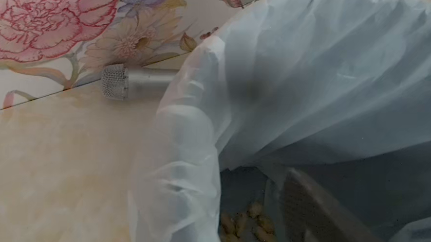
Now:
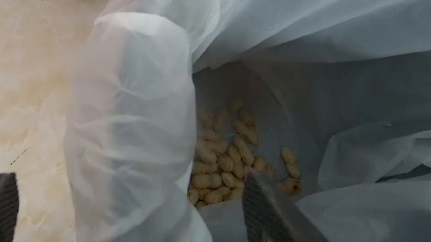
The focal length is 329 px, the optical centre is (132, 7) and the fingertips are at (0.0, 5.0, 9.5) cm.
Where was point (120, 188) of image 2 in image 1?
[181, 203]
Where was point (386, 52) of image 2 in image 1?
[369, 152]
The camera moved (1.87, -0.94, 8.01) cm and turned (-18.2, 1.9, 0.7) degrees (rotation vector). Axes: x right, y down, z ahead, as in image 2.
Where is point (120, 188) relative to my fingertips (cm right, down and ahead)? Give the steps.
Match in image 1: (181, 203)
Lens distortion: small, but non-square pixels can throw off triangulation
Depth by eye ≈ 9.0 cm
Right of the camera ≈ -0.3 cm
Down from the camera ≈ 4.7 cm
From the fingertips = (right, down, depth) − fingertips = (-0.3, 4.7, 9.0) − (0.0, 5.0, 9.5) = (-0.3, -0.3, -0.5) cm
Would closing now pinch that exact spot? yes
